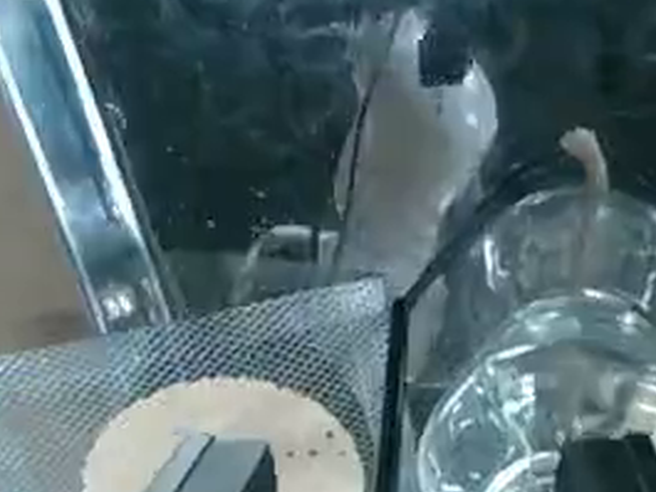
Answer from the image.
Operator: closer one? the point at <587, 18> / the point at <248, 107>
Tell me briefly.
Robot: Going with the point at <587, 18>.
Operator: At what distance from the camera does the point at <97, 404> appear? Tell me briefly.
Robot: That's 291 millimeters.
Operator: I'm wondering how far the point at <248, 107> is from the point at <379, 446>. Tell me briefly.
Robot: They're about 112 millimeters apart.
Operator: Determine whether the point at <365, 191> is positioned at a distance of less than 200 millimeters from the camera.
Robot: Nope.
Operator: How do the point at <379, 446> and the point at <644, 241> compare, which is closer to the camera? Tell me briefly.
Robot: The point at <644, 241> is the nearer one.
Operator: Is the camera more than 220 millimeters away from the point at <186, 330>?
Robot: Yep.
